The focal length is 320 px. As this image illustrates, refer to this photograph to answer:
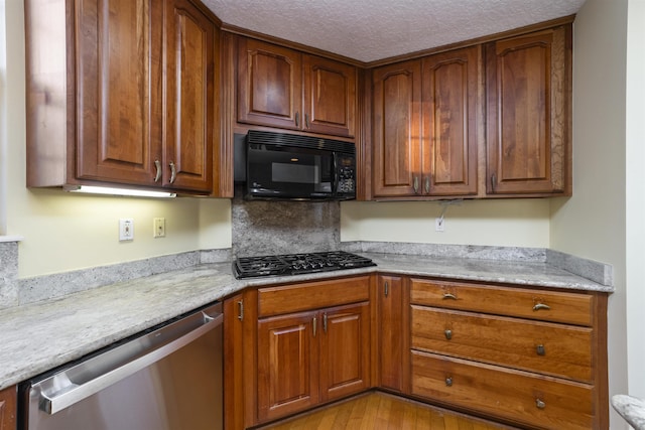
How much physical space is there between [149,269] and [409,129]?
1853mm

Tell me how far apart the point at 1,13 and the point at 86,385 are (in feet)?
4.30

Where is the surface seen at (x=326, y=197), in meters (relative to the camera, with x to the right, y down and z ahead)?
(0.02, -0.12, 2.12)

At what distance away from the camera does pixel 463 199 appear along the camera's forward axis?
93.1 inches

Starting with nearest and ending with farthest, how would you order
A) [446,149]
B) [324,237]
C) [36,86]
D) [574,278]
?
[36,86], [574,278], [446,149], [324,237]

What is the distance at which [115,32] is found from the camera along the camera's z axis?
1.20m

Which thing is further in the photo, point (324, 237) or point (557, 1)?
point (324, 237)

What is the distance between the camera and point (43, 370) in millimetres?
735

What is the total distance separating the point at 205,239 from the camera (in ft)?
6.97

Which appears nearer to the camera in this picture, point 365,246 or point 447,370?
point 447,370

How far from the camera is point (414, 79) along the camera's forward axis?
220cm

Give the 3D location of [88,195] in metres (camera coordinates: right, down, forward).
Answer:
(-1.04, -0.08, 1.40)

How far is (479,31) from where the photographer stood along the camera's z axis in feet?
6.35

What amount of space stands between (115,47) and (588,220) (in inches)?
91.4

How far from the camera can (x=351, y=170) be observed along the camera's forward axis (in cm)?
218

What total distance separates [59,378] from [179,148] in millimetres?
1027

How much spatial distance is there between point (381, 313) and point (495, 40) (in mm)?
1856

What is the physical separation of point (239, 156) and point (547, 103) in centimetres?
185

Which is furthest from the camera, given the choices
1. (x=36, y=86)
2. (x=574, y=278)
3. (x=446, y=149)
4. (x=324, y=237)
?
(x=324, y=237)

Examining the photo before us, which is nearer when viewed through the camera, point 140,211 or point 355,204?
point 140,211

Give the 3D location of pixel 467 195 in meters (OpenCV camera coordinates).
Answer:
(0.94, -0.12, 2.05)

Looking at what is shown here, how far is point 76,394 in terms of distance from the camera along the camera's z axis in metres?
0.80

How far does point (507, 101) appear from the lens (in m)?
1.94
